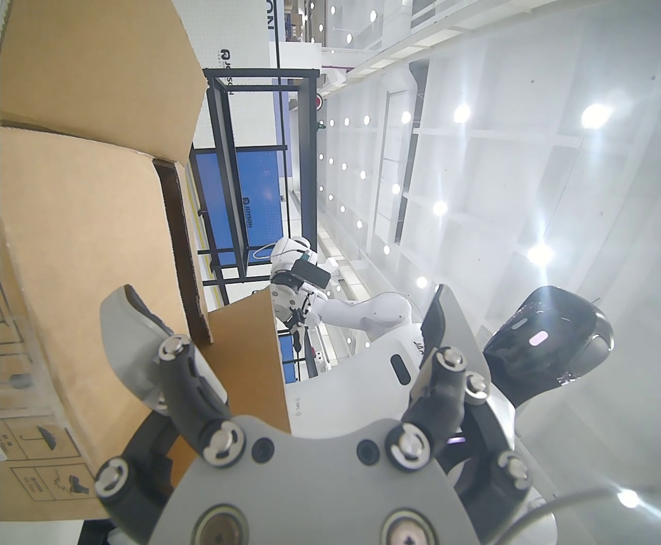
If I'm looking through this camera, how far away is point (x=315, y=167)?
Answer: Somewhere near 95.1 centimetres.
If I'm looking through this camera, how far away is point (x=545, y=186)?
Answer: Somewhere near 333.0 centimetres.
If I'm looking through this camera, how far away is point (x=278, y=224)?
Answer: Somewhere near 326.3 centimetres.
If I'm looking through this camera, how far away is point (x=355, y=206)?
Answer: Somewhere near 645.4 centimetres.
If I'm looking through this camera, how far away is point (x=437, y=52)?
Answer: Somewhere near 397.5 centimetres.
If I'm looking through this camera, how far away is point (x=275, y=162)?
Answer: Somewhere near 289.5 centimetres.
